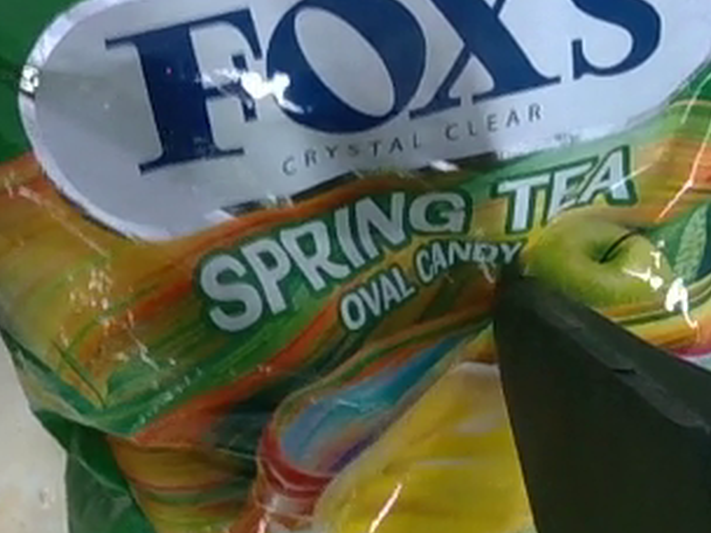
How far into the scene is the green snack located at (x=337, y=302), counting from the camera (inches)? 4.9 in, roughly.
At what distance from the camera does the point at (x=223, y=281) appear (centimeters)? Depth: 12.1 cm.
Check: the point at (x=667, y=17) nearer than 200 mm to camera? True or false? True.
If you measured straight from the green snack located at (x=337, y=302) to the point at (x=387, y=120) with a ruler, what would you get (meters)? About 0.025 m.
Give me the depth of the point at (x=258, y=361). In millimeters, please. The camera is 126 mm from the point at (x=258, y=361).
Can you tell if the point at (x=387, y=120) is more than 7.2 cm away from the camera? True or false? True.
